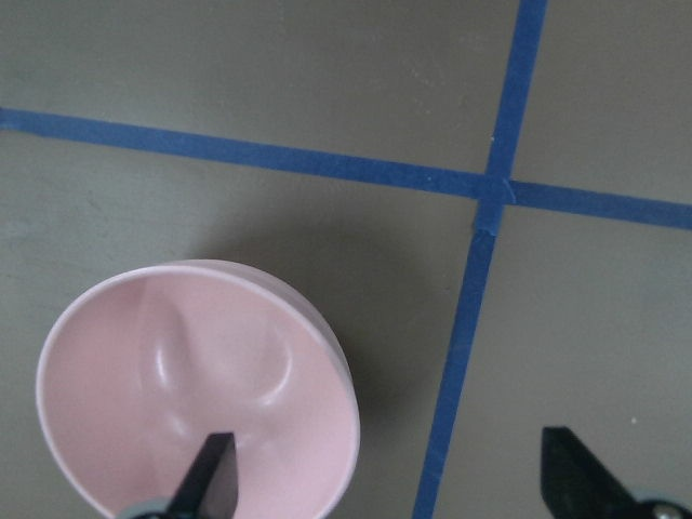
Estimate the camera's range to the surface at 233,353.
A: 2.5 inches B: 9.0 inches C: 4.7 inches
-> B
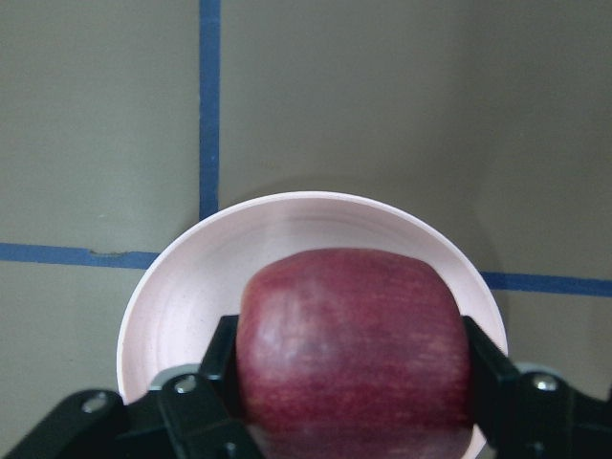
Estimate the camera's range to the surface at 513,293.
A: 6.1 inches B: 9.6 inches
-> B
